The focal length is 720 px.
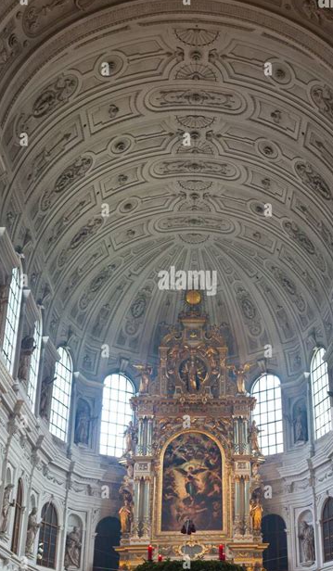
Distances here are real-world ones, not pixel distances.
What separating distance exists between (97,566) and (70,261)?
42.4ft

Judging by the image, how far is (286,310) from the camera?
1325 inches

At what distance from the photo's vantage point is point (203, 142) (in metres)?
28.2

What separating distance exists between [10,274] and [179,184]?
31.3 feet

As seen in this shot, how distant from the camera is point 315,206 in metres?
27.3

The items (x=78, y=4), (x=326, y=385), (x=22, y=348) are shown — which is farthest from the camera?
(x=326, y=385)

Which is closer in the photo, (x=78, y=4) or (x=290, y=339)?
(x=78, y=4)

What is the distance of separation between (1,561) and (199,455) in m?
11.0

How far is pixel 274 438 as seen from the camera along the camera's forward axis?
33052 millimetres

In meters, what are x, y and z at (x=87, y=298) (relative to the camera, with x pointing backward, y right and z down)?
(-33.24, -3.62, 0.58)

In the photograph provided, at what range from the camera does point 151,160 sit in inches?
1135

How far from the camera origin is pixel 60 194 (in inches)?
1068

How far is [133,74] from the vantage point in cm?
2465

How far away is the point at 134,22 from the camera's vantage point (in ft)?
74.1

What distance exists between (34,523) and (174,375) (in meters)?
9.83

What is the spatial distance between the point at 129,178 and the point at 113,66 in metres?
5.87

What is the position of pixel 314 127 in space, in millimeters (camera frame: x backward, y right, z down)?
(-24624, 5067, -5396)

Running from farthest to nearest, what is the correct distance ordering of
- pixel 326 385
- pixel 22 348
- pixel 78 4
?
pixel 326 385 → pixel 22 348 → pixel 78 4

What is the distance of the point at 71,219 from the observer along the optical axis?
2868 centimetres

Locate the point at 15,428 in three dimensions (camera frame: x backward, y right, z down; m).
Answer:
(-23.64, -4.95, 4.70)

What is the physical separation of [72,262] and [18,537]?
11.3 meters

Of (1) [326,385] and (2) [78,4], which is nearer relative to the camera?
(2) [78,4]
